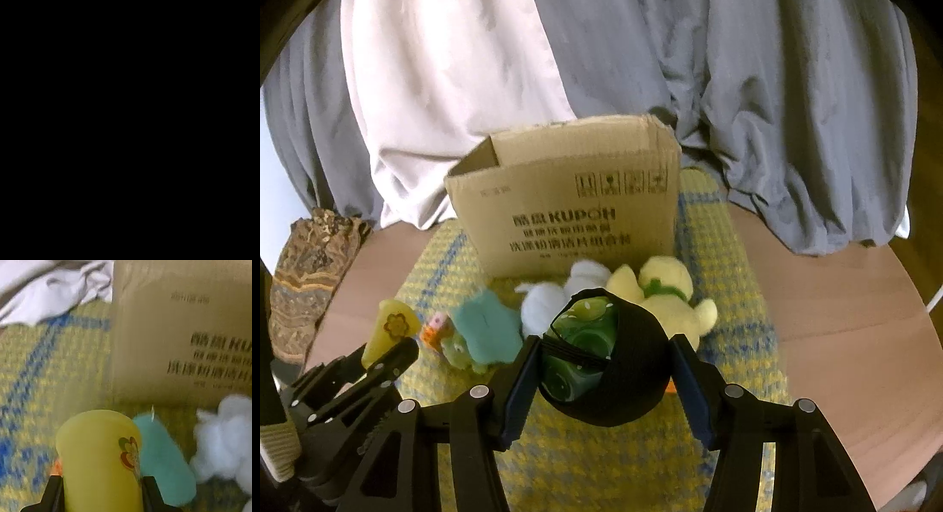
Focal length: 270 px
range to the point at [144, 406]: 29.5 cm
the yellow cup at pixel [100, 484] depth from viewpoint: 9.6 cm
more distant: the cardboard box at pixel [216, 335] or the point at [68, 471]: the cardboard box at pixel [216, 335]
